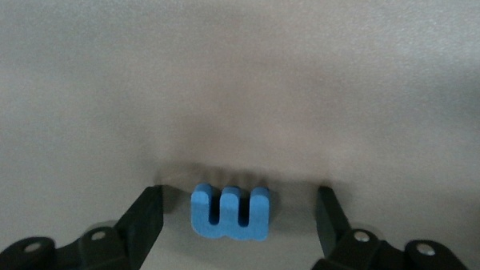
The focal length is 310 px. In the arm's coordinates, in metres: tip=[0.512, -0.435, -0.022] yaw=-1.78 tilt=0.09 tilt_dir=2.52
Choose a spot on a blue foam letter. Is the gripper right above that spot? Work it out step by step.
Blue foam letter: pixel (230, 212)
Going straight down, the gripper lands at: (239, 209)
Gap right in the picture ~ -0.001 m
Gap up in the picture ~ 0.010 m
Picture right, in the arm's axes = (cos(yaw), sin(yaw)) = (cos(-1.78), sin(-1.78)) = (-0.208, -0.978)
Picture up, in the arm's axes = (-sin(yaw), cos(yaw)) = (0.978, -0.208)
Move = gap right * picture right + gap up * picture up = -0.001 * (-0.208, -0.978) + 0.010 * (0.978, -0.208) = (0.010, -0.001) m
Target = tip + move = (0.512, -0.435) + (0.010, -0.001) = (0.522, -0.436) m
Distance to move = sqrt(0.010**2 + (-0.001)**2) = 0.010 m
Lined up (within 0.02 m)? 0.010 < 0.02, so yes
